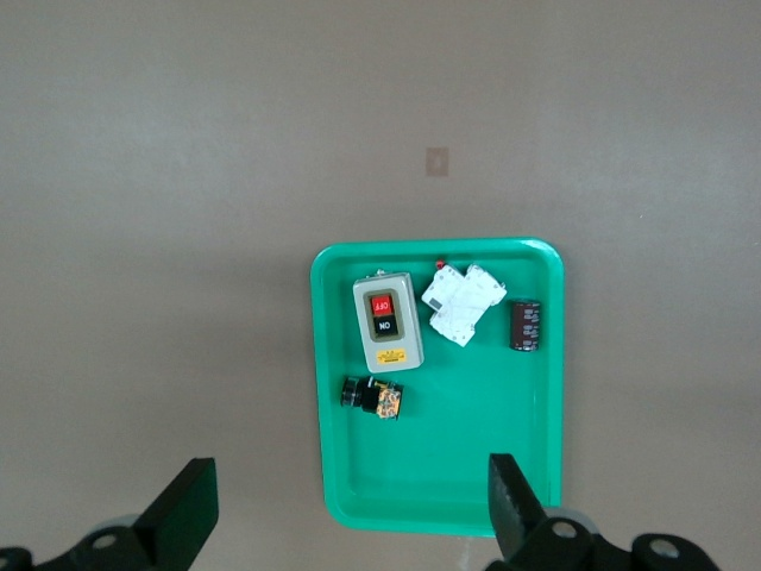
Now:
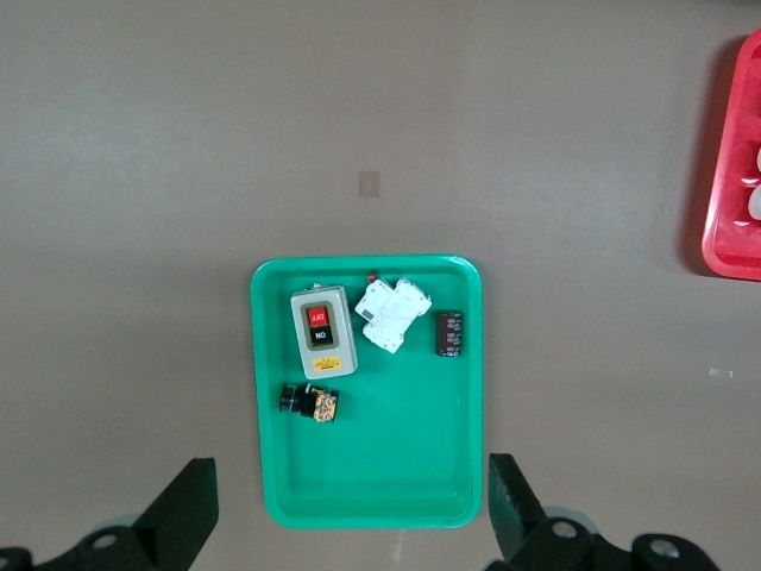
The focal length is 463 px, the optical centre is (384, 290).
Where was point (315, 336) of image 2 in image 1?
[379, 326]
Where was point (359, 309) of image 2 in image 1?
[426, 298]
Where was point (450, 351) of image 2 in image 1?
[526, 345]
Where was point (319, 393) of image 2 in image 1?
[382, 387]
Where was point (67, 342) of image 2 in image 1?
[132, 329]
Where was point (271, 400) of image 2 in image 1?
[332, 393]
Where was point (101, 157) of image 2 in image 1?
[163, 143]
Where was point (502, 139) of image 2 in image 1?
[589, 107]
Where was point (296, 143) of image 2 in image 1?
[359, 120]
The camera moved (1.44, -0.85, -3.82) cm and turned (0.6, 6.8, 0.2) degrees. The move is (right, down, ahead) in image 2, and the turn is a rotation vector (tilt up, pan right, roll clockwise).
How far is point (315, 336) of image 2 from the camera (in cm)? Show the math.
In image 1: (379, 326)
Lens distortion: small
With the camera's turn undone = (379, 326) rotated by (-0.6, -6.8, -0.2) degrees = (324, 331)
Parallax in x = 324 − 315 = 9 px, too small to triangulate
Depth by eye ≈ 50.4 cm
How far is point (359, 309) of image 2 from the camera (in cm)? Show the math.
In image 1: (426, 298)
Lens distortion: small
With the camera's turn undone = (426, 298) rotated by (-0.6, -6.8, -0.2) degrees = (371, 303)
Parallax in x = 371 − 359 = 12 px
Pixels from centre = 371 − 384 = -13 px
Depth = (focal length × move right − pixels from centre × move ahead) / parallax = (463 × 1.44 − (-13) × (-3.82)) / 12 = (666.72 − 49.66) / 12 = 617.06 / 12 = 51.4 cm
